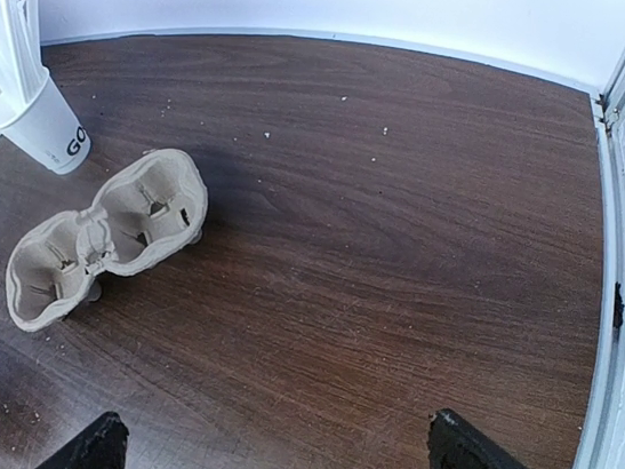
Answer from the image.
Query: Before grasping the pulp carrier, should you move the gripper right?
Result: Nope.
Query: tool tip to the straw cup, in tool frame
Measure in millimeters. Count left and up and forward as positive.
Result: (244, 43, 302)
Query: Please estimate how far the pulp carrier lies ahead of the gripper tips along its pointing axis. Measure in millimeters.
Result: 212
